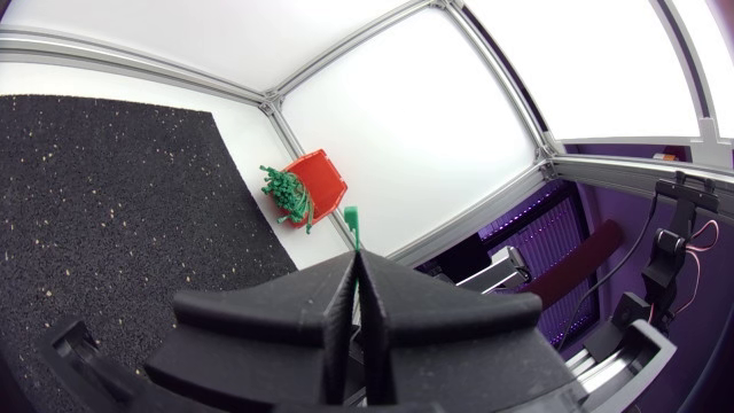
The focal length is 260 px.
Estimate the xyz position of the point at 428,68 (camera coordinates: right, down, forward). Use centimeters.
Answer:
(24.2, -39.9, 78.7)

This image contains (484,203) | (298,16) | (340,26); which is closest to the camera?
(298,16)

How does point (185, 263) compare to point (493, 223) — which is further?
point (493, 223)

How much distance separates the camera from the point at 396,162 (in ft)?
2.792

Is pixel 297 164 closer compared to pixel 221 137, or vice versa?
pixel 221 137

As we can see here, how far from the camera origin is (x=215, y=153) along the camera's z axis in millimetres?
471

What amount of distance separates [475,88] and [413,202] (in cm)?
44.5

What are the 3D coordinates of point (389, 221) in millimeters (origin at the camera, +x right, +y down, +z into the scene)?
(114, 119, 882)

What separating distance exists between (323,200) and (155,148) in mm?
516

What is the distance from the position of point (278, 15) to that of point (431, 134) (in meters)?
0.588

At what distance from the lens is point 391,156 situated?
851mm

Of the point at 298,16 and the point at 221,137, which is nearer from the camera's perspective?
the point at 221,137

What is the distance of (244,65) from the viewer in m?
0.630

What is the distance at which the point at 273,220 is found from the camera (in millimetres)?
561

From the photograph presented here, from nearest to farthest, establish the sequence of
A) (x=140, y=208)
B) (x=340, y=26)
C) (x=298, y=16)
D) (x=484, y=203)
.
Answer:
(x=140, y=208) → (x=298, y=16) → (x=340, y=26) → (x=484, y=203)

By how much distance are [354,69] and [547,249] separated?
2.904 metres

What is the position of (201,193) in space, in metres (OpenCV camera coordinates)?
(-0.259, 0.010, 0.381)

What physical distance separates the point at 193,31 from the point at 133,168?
0.327 meters

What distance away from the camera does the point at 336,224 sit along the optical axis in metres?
0.879

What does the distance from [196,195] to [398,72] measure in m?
0.715

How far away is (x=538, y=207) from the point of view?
2.332m

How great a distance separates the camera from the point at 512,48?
61.2cm

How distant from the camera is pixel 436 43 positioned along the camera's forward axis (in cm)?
76.7
